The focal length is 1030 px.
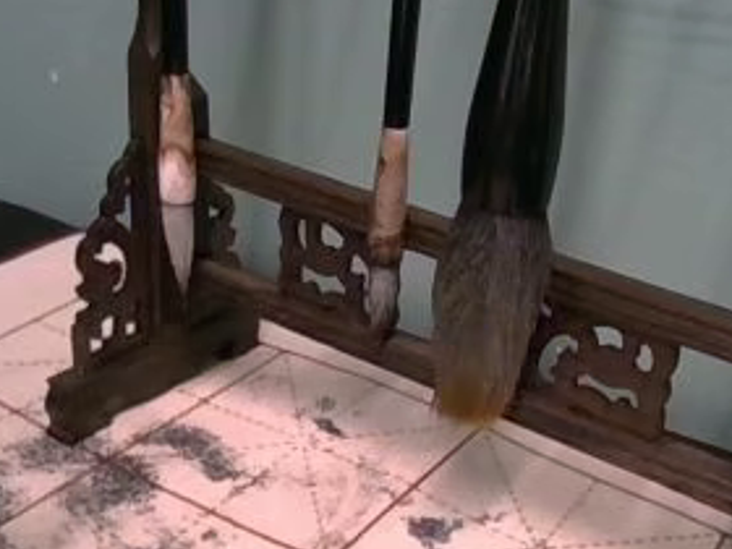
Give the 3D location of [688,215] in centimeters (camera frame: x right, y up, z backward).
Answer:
(12.4, 2.2, -38.8)

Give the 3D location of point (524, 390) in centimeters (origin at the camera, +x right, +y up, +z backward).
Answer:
(4.8, -3.6, -31.0)

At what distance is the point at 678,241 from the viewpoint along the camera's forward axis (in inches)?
15.49

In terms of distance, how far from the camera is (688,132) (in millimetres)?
378

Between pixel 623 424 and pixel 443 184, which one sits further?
pixel 443 184

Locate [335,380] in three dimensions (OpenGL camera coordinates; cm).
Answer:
(-1.2, -4.4, -42.5)

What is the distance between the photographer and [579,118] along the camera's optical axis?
1.312ft

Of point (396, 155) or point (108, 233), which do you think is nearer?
point (396, 155)

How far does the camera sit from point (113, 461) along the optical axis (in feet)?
1.220

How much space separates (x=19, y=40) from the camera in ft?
1.787

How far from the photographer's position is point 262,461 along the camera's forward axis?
374 mm

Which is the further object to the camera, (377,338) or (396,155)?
(377,338)

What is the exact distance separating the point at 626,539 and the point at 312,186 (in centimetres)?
15.9

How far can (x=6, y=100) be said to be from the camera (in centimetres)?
56.5

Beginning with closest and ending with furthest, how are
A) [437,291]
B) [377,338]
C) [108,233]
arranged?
[437,291] < [377,338] < [108,233]

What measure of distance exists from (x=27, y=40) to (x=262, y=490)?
29.9 cm

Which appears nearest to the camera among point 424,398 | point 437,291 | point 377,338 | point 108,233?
point 437,291

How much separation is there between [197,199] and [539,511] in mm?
162

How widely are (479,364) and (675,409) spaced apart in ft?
0.323

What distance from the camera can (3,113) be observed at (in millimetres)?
570

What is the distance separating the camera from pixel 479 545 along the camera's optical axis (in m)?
0.337

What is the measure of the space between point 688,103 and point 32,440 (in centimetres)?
27.0

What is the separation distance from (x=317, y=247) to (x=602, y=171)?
124mm
